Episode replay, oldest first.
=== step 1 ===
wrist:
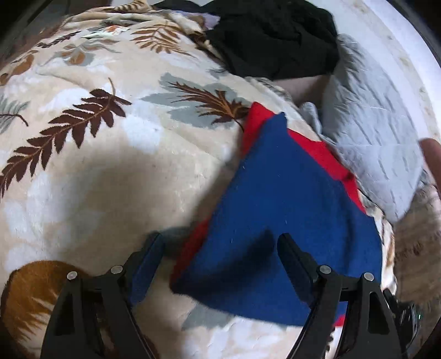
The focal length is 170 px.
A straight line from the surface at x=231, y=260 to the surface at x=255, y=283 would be 26 mm long.
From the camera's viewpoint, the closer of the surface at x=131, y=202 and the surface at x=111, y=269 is the surface at x=111, y=269.
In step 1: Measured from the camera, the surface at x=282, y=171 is 158 mm away.
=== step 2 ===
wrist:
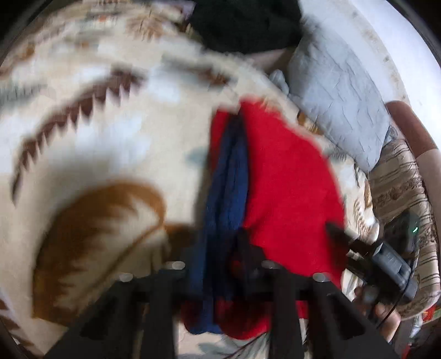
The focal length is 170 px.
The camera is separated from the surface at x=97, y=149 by 114 mm.
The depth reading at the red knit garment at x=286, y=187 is 152 mm.
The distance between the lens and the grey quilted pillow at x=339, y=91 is 329 mm.
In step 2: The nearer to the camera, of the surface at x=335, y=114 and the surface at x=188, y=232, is the surface at x=188, y=232.
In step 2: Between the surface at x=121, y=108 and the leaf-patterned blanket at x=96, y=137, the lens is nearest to the leaf-patterned blanket at x=96, y=137.
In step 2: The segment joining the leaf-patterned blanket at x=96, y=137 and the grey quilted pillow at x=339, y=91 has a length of 547 mm.
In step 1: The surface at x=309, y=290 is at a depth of 62 mm.
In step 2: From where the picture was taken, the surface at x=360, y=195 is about 436 mm away.
